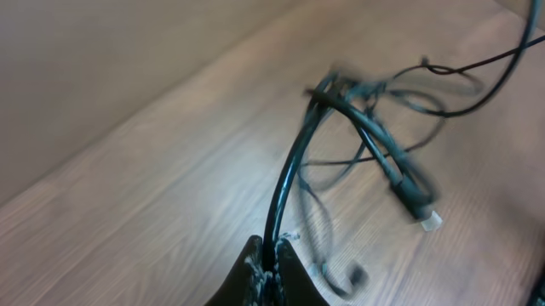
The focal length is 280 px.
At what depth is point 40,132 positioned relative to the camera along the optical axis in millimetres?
425

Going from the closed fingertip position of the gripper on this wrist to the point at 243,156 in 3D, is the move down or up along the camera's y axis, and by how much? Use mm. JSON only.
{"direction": "up", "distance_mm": 27}

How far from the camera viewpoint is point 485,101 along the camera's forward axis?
630 millimetres

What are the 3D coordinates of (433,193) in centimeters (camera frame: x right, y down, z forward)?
(31.1, 7.8, 53.3)

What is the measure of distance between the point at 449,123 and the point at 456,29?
0.299 metres

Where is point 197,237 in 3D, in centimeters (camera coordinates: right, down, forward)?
(-13.0, 14.3, 46.9)

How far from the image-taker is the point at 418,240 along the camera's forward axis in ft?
1.631

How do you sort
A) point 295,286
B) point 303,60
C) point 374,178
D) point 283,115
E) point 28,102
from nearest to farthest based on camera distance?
point 295,286 < point 28,102 < point 374,178 < point 283,115 < point 303,60

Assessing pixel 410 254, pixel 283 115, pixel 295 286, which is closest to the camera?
pixel 295 286

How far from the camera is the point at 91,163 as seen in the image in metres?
0.503

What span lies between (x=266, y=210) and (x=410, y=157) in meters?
0.313

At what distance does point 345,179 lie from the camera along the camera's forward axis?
0.530 metres

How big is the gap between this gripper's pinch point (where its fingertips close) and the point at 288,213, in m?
0.409

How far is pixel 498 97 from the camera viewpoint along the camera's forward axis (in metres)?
0.638

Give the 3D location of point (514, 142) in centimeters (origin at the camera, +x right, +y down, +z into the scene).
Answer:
(52.4, -2.4, 59.4)

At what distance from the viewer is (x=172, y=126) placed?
54.5 centimetres

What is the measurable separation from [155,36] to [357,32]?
471 mm

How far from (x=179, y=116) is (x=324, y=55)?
1.168 ft

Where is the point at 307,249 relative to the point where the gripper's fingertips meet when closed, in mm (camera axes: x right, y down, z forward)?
(60, 132, 381)

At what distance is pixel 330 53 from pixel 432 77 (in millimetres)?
245

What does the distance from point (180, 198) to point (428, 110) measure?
1.806ft

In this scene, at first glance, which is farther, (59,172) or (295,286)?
(59,172)

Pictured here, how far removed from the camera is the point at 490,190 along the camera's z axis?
0.545 metres

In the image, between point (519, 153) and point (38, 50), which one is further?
point (519, 153)

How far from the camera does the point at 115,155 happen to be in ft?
1.682

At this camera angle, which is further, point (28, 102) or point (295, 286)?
point (28, 102)

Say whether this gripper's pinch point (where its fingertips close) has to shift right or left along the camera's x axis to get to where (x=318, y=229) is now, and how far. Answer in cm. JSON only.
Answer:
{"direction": "right", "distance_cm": 8.1}
